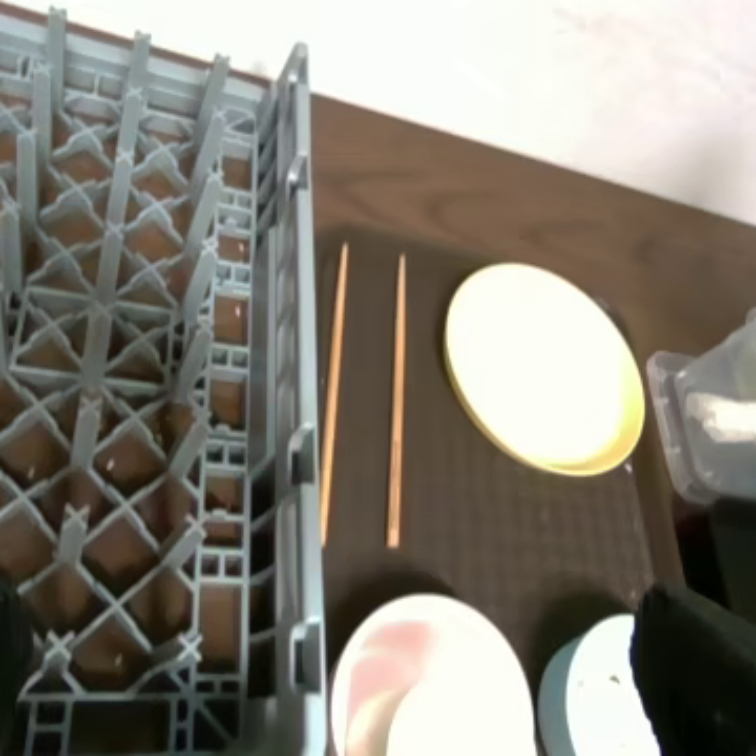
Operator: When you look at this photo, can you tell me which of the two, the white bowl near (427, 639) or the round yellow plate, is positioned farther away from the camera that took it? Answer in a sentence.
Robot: As for the white bowl near (427, 639) and the round yellow plate, the farther away is the round yellow plate.
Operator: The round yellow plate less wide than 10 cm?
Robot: Nope
